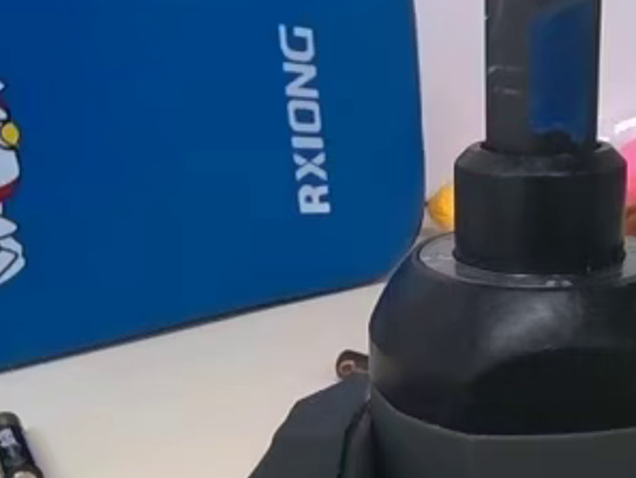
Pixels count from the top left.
1. Is it the case that the surface at <95, 101> is closer to the camera than the surface at <562, 129>?
No
2. State how much farther from the camera the surface at <345, 307> is than the surface at <589, 352>. (in millimeters) Number only.
382
3. Please tell me the depth of the electric screwdriver at <534, 453> as seen from the camera. (in millimeters) Number only.
72
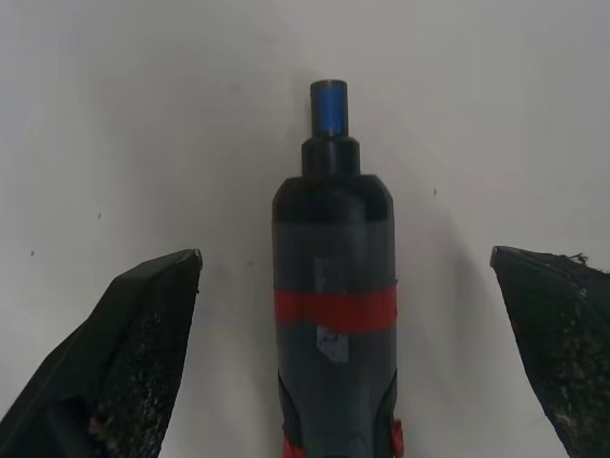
4. Is it the case that the surface at <591, 297> is closer to the camera than the screwdriver at <334, 288>?
Yes
5. Please tell me the depth of the surface at <378, 278> as seen from the camera. (in millimeters) Number only.
102
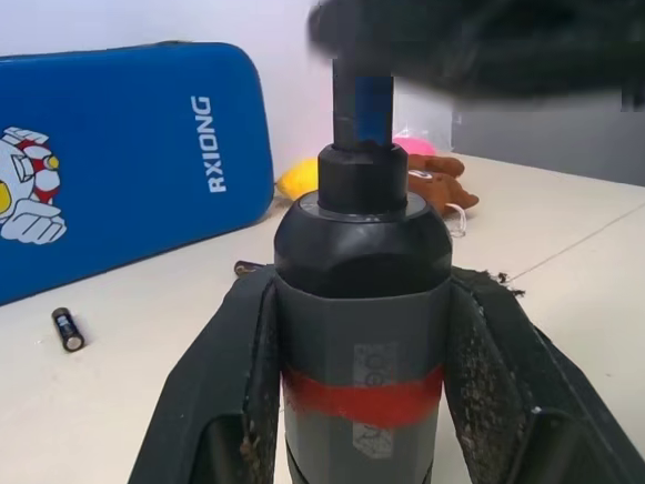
6. Is it the case that the surface at <264, 154> is closer to the camera than the surface at <602, 24>?
No
7. Please tell me the depth of the electric screwdriver at <361, 338> as seen from the camera. (in millimeters) Number only.
78
